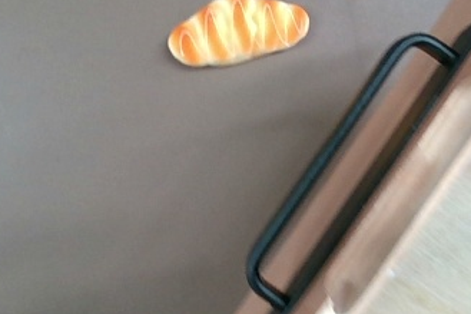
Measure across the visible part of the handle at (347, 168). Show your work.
Real size ≈ 16.5 cm
Edge pixels: (261, 295), (437, 39)
Size in the image = √((437 − 261)² + (295 − 39)²) = 311 px
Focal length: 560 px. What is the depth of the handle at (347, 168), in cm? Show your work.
Depth = focal length × real size / size in the image = 560 × 16.5 / 311 = 29.7 cm
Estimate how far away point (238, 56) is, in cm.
52.3
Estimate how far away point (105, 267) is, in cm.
54.9
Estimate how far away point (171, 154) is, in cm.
54.5
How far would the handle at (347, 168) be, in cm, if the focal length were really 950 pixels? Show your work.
Depth = focal length × real size / size in the image = 950 × 16.5 / 311 = 50.4 cm
